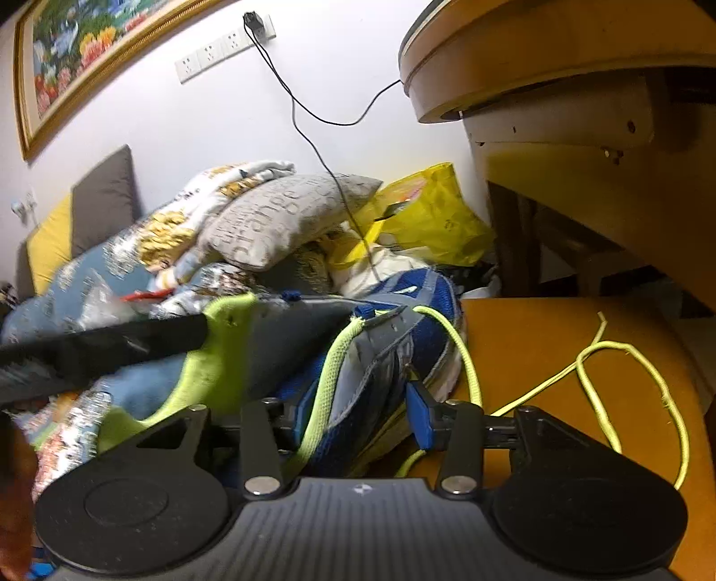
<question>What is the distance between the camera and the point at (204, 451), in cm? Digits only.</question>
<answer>6.9</answer>
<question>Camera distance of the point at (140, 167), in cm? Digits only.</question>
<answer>91.2</answer>
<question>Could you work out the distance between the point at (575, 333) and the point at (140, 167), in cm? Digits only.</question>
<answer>128.7</answer>
